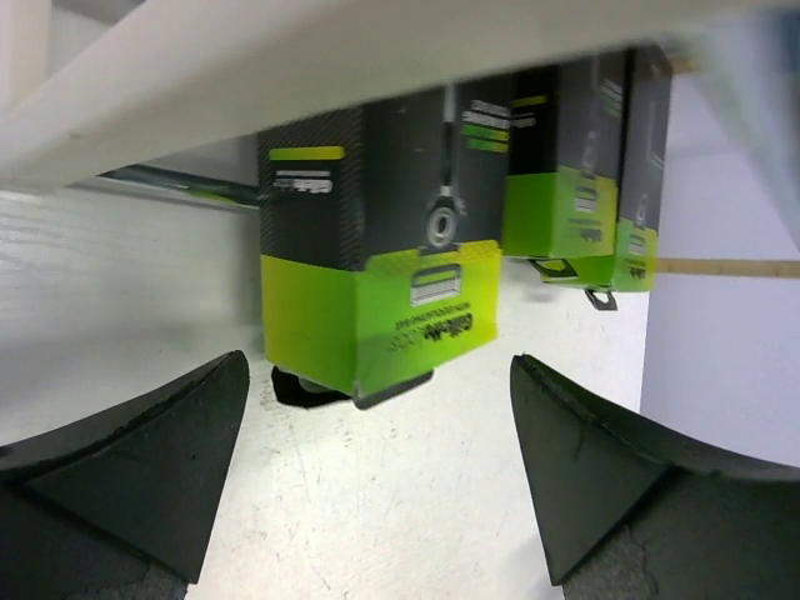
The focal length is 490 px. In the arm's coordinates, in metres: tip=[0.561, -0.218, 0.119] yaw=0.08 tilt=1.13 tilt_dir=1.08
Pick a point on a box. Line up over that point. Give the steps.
Box: pixel (375, 289)
Where the gripper would land: (283, 348)
Offset right in the image ~ 0.014 m
Offset up in the image ~ 0.022 m
Image right, in the arm's axes = (cos(yaw), sin(yaw)) = (cos(0.08), sin(0.08)) = (0.997, 0.080)
Image up, in the arm's axes = (-sin(yaw), cos(yaw)) = (-0.080, 0.997)
Move = offset right * image right + offset up * image up = 0.014 * (0.997, 0.080) + 0.022 * (-0.080, 0.997) = (0.012, 0.023) m
New position = tip + move = (0.561, -0.218) + (0.012, 0.023) = (0.573, -0.195) m
Distance to move = sqrt(0.012**2 + 0.023**2) = 0.026 m
Lined up before the move (within 0.02 m)? 0.026 >= 0.02, so no
